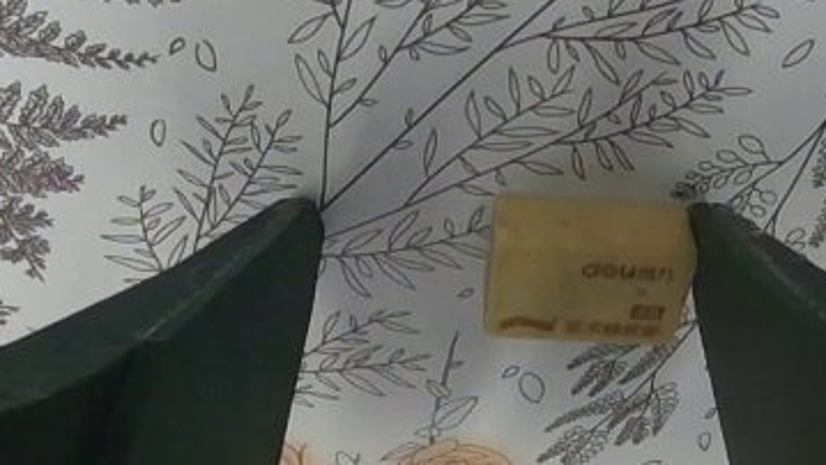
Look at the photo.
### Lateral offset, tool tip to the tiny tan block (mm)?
15 right

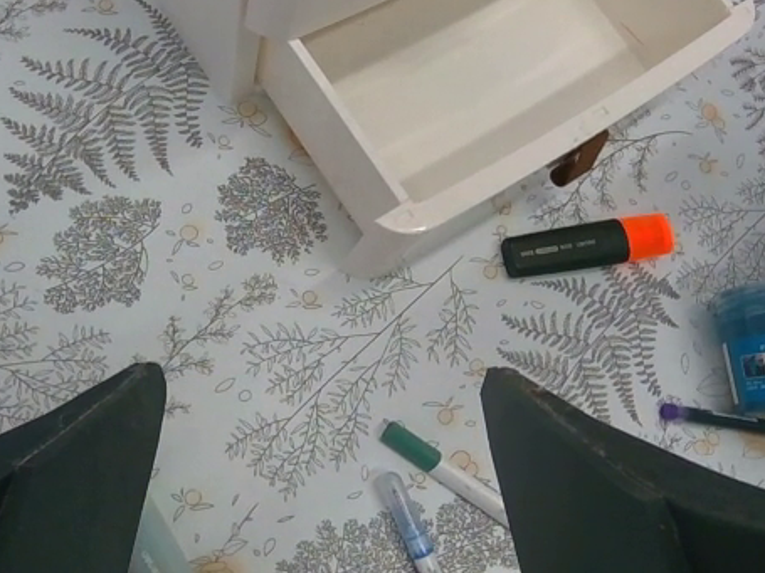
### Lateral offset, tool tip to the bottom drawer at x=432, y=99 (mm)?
63 right

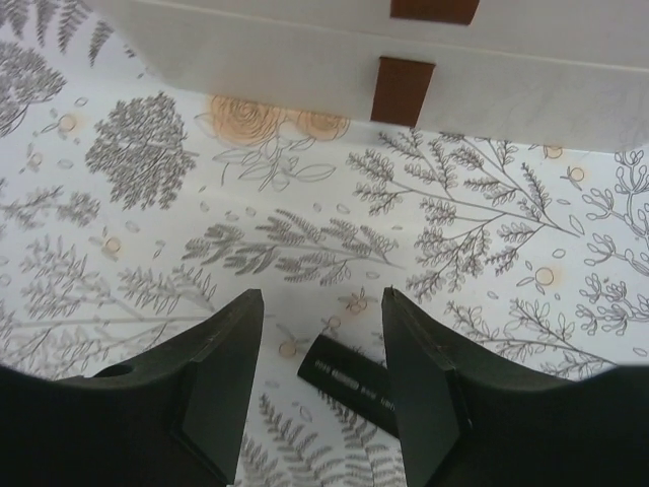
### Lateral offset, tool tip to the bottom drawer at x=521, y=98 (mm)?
80 right

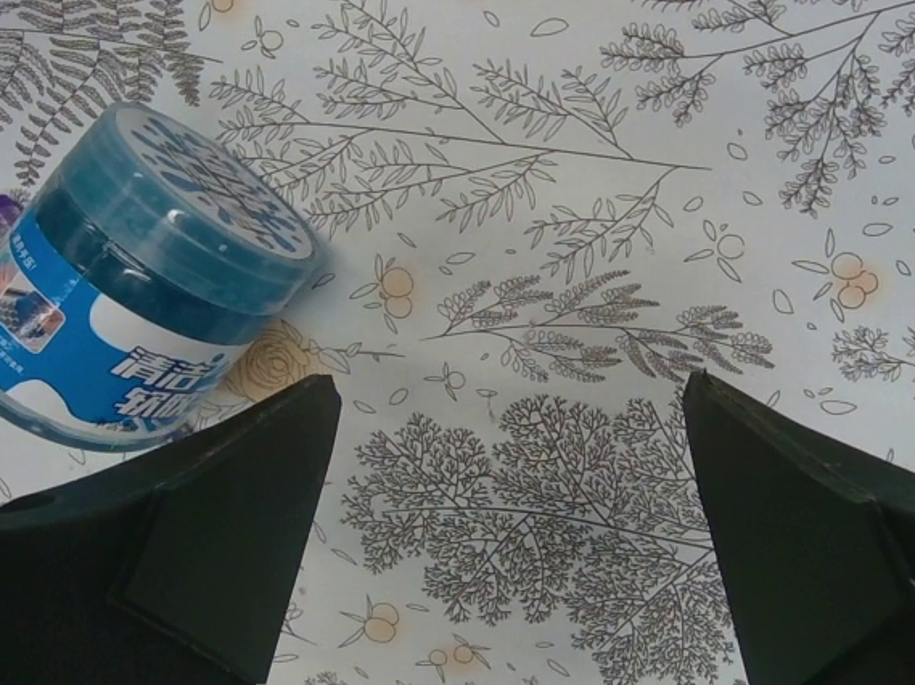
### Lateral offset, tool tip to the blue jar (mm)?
82 left

